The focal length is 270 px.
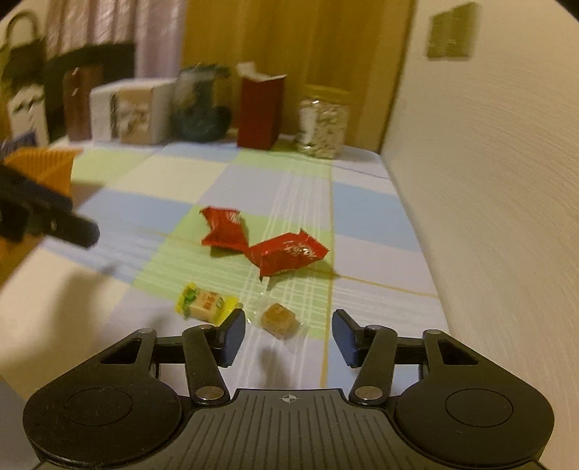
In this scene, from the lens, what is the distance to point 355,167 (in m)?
0.49

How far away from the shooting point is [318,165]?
47.3 centimetres

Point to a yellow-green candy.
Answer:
(205, 302)

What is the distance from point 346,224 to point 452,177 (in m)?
0.14

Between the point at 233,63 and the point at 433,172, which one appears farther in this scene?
the point at 233,63

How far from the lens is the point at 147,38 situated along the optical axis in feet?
3.52

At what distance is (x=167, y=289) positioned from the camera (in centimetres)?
21.3

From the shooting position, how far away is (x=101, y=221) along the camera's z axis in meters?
0.28

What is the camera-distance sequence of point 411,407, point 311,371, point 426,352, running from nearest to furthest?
point 411,407
point 426,352
point 311,371

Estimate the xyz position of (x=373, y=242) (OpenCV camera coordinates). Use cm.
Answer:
(10.1, -0.9, 30.7)

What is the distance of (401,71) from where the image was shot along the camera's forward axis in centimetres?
46.2

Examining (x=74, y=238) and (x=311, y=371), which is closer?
(x=74, y=238)

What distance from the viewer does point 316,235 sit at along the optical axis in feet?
0.99

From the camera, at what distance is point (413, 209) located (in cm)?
36.9

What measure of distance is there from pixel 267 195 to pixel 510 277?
0.985ft

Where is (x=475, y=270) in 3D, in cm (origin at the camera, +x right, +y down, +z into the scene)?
(16.9, 1.8, 20.0)

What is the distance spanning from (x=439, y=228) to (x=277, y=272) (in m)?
0.20
